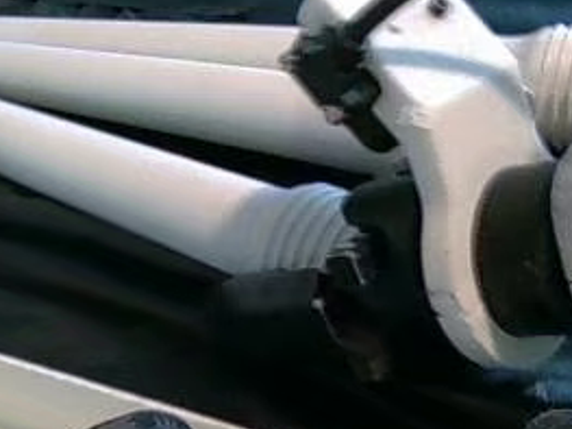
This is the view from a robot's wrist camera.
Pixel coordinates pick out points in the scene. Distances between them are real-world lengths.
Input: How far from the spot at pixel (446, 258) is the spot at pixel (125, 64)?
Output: 0.224 m
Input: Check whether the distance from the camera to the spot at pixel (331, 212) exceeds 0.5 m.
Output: no
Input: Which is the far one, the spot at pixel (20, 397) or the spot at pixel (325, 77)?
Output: the spot at pixel (20, 397)
